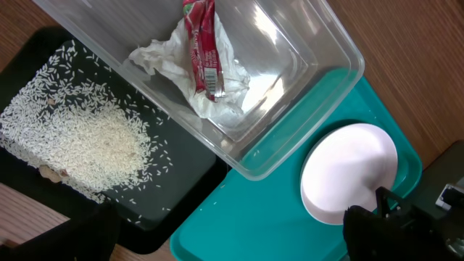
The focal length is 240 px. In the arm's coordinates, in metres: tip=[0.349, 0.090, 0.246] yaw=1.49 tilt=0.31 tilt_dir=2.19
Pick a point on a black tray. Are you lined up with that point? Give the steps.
Black tray: at (143, 238)
Spot straight below the gripper: (192, 113)
Error right in the image ≈ -0.079 m
Error up in the image ≈ -0.195 m
Image right, in the arm's axes = (cos(yaw), sin(yaw)) = (cos(1.49), sin(1.49)) = (0.081, 0.997)
Image up, in the arm's axes = (-sin(yaw), cos(yaw)) = (-0.997, 0.081)
Move = error right · image right + error up · image up = -0.079 · (0.081, 0.997) + (-0.195) · (-0.997, 0.081) = (0.188, -0.095) m
New position = tip + move = (0.349, 0.090) + (0.188, -0.095) = (0.537, -0.005) m
Length of the move = √(0.188² + (-0.095)²) = 0.211 m
Lined up (within 0.02 m)? 0.211 ≥ 0.02, so no
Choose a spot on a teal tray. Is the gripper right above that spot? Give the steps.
Teal tray: at (250, 224)
Spot straight below the gripper: (192, 113)
Error right in the image ≈ 0.094 m
Error up in the image ≈ -0.202 m
Image right, in the arm's axes = (cos(yaw), sin(yaw)) = (cos(1.49), sin(1.49)) = (0.081, 0.997)
Image up, in the arm's axes = (-sin(yaw), cos(yaw)) = (-0.997, 0.081)
Move = error right · image right + error up · image up = 0.094 · (0.081, 0.997) + (-0.202) · (-0.997, 0.081) = (0.209, 0.077) m
New position = tip + move = (0.349, 0.090) + (0.209, 0.077) = (0.558, 0.167) m
Length of the move = √(0.209² + 0.077²) = 0.223 m
Lined up (within 0.02 m)? 0.223 ≥ 0.02, so no
